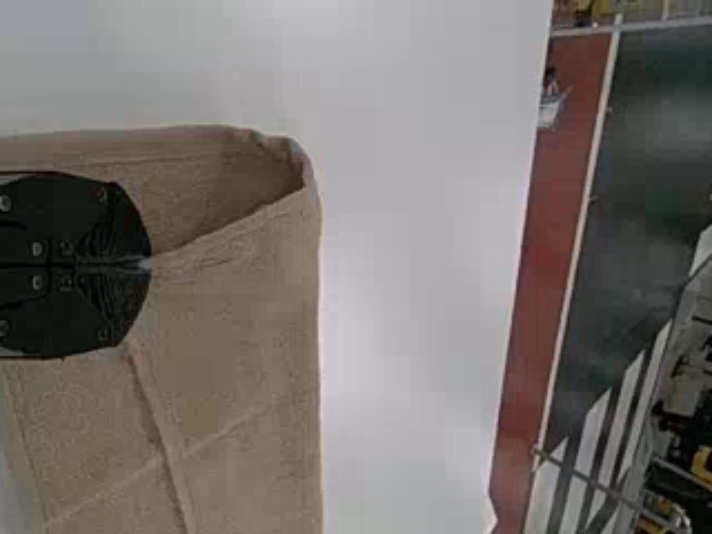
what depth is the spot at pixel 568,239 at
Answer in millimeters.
2947 millimeters.
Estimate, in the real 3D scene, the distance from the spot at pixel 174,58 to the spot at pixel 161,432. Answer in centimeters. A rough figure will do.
21 centimeters.
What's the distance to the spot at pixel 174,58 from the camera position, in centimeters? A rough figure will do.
24 centimeters.
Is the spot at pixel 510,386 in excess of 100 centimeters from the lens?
Yes.
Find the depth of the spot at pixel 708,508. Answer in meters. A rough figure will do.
6.13 meters.
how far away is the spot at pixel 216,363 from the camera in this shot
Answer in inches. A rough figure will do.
12 inches.
